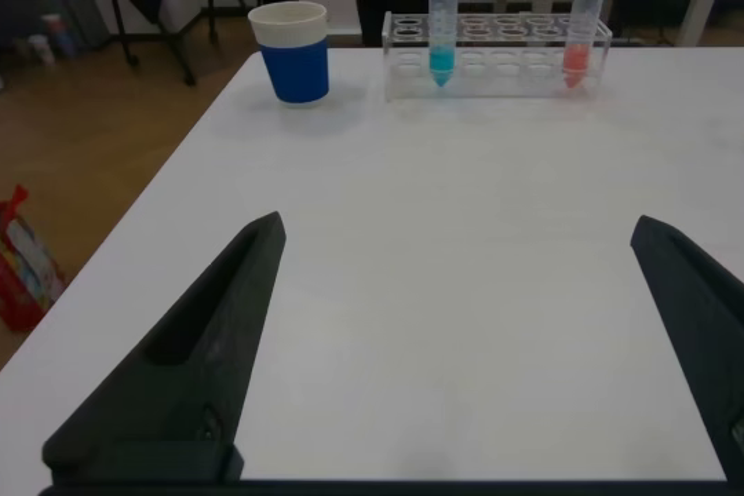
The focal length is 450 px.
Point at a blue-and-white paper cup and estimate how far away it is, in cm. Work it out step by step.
Location: (301, 40)
Edges: (262, 55), (325, 51)
Size in the image = sqrt((325 - 262)**2 + (55 - 51)**2) = 63 px
Physical size ~ 6.4 cm
Distance = focal length * physical size / size in the image = 450 * 6.4 / 63 = 45.7 cm
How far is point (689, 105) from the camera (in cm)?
49.4
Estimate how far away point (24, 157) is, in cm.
177.5
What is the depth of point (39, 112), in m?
2.058
